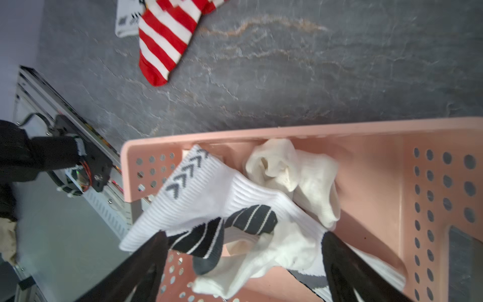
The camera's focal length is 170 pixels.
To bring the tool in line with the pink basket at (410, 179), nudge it right.
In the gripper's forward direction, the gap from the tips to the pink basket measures 6.3 centimeters.
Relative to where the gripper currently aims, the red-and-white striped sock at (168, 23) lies 10.2 centimeters to the left and 12.5 centimeters up.
